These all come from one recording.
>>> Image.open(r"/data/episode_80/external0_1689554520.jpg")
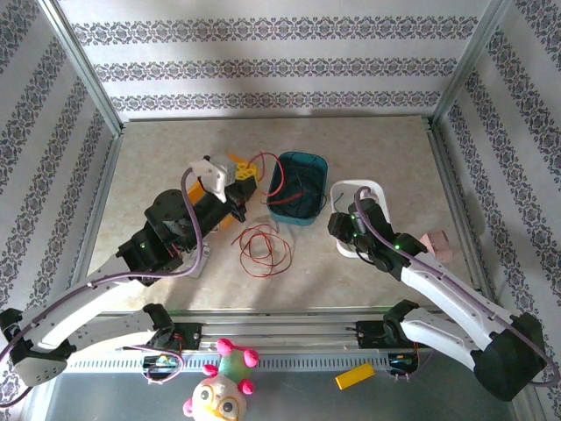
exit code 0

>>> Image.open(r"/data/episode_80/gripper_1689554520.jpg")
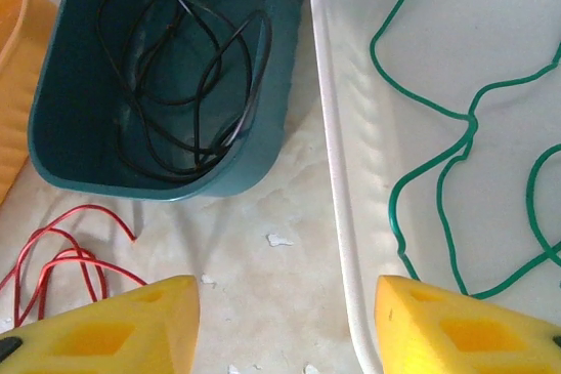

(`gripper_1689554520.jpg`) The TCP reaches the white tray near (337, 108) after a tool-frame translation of 23 mm to the right, 9 mm up and 98 mm forward.
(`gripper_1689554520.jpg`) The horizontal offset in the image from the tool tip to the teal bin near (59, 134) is 146 mm to the left.
